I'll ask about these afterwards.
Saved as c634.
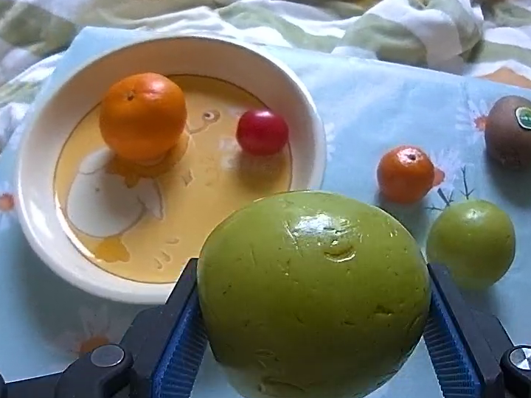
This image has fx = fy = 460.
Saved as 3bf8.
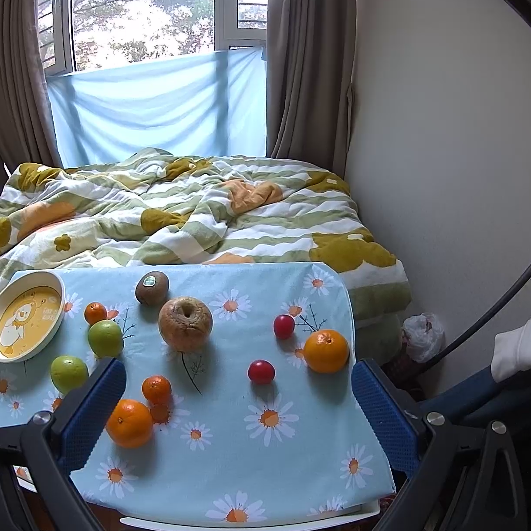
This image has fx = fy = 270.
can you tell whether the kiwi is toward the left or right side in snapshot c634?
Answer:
Right.
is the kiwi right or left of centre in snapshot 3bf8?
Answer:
Left.
